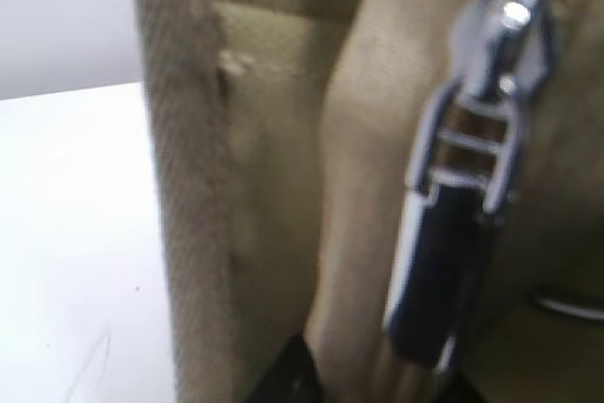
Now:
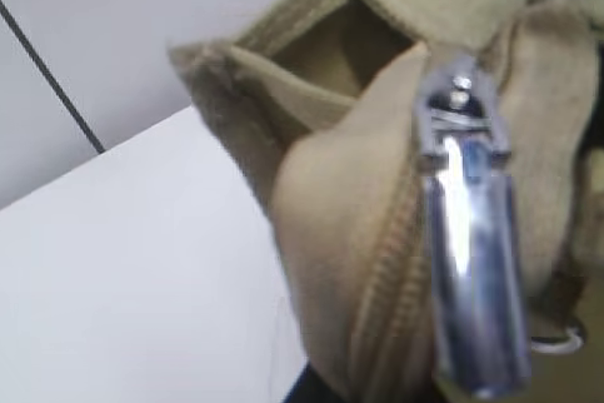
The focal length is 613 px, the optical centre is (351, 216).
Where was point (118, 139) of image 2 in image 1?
out of view
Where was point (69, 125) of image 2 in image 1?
out of view
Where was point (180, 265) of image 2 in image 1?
out of view
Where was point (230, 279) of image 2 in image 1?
[45, 276]
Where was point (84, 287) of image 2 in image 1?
out of view
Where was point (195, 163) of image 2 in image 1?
[56, 140]
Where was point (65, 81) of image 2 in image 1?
out of view
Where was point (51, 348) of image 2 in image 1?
out of view
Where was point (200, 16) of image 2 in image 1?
out of view
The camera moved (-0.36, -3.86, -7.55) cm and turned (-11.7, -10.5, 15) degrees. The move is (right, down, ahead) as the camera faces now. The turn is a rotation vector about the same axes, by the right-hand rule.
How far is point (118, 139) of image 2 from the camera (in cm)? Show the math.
Same point in image 1: out of view, so can't triangulate
Depth by eye ≈ 47.7 cm
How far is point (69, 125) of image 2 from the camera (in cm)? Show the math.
Same point in image 1: out of view, so can't triangulate
Depth by eye ≈ 44.8 cm
